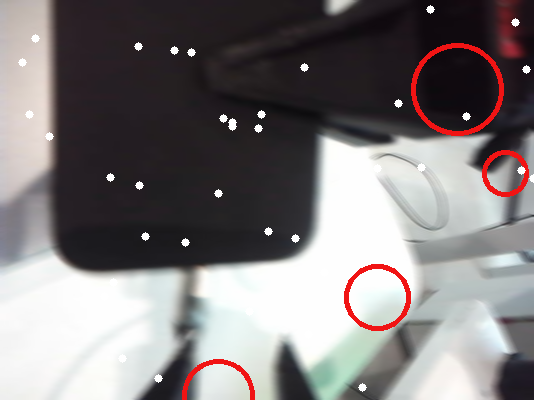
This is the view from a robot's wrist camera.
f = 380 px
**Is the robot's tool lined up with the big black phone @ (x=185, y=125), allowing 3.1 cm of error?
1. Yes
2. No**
2.

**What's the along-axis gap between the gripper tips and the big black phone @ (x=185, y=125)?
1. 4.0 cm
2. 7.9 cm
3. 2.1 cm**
1.

